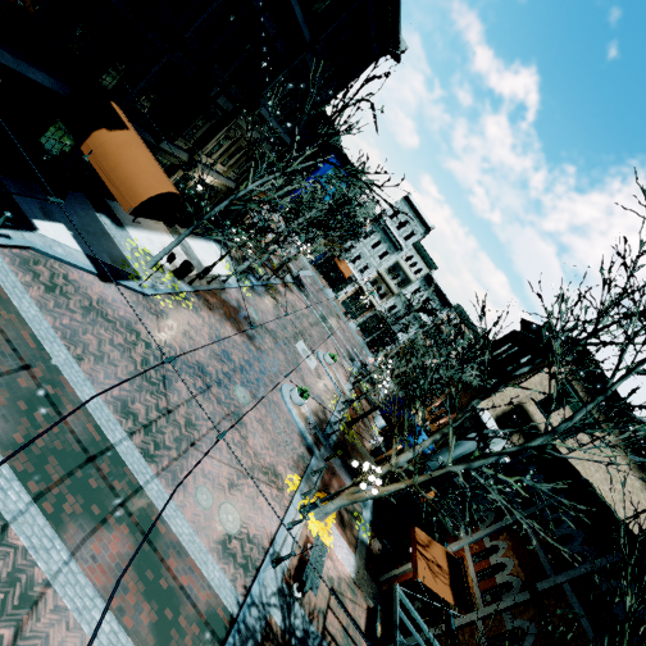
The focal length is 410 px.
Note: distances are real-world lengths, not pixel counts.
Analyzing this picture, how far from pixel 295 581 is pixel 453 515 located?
9.43m

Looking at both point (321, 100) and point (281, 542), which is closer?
point (281, 542)

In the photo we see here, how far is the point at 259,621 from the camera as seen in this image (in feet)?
34.8

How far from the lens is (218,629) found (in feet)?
31.2

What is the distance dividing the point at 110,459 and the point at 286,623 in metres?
6.98

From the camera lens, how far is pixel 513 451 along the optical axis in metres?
13.5

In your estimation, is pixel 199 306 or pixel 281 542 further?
pixel 199 306

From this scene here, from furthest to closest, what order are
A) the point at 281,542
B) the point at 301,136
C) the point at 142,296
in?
1. the point at 301,136
2. the point at 142,296
3. the point at 281,542

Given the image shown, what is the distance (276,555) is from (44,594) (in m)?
7.38

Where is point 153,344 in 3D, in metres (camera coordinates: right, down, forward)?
(-6.10, 0.79, 14.27)

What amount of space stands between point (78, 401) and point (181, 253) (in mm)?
12008

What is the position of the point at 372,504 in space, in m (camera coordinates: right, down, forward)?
(2.67, 10.07, 22.32)

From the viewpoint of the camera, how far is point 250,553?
1209cm

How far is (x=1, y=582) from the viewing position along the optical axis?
647 cm

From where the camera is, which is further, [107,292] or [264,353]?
[264,353]

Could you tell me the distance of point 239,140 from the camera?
64.2 ft

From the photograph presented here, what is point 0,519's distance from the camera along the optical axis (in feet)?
23.0

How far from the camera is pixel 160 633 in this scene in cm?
825

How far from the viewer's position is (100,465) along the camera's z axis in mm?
9476

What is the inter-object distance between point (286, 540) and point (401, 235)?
43746mm

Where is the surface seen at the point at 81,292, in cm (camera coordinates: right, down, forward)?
(-772, -93, 1267)

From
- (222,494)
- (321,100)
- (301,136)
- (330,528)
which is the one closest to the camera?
(222,494)

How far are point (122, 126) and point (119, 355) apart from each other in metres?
6.79
